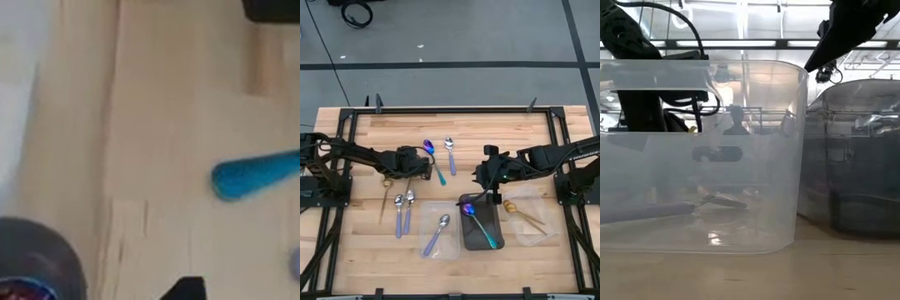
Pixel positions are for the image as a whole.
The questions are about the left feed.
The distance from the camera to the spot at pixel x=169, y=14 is 14 in.
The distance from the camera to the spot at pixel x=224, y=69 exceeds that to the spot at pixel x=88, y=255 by 2 in.
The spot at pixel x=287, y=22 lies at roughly 11 in from the camera.
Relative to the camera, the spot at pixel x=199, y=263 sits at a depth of 12 in.
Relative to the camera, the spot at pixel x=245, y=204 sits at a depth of 12 in.
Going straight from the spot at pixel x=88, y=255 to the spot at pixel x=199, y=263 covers 2 in.
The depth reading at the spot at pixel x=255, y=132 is 13 in.
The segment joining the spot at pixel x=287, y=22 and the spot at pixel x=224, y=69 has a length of 3 in.
